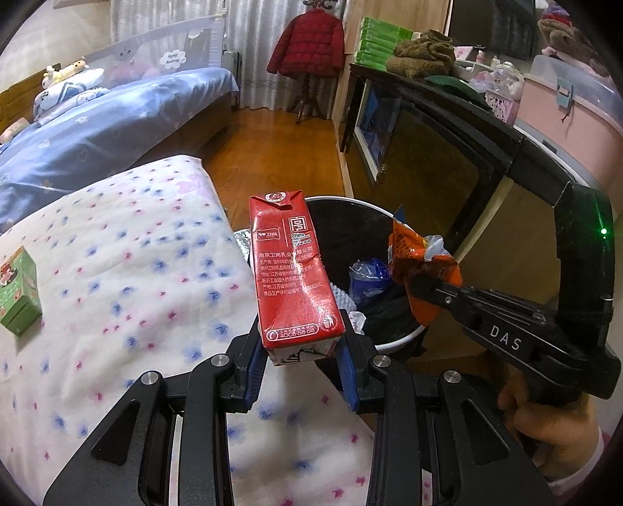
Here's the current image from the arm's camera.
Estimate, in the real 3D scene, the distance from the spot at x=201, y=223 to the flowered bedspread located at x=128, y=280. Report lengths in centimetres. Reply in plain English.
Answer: The vector from the spot at x=201, y=223 to the flowered bedspread located at x=128, y=280 has a length of 8.8 cm.
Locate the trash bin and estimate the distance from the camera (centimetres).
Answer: x=405, y=338, 17.7 cm
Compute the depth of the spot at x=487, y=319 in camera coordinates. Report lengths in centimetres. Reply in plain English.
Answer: By my estimate, the spot at x=487, y=319 is 9.3 cm from the camera.
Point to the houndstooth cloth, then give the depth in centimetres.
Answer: No houndstooth cloth in view, so I can't say.
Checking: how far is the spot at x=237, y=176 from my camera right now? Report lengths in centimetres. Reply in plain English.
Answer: In camera coordinates, the spot at x=237, y=176 has a depth of 117.1 cm.
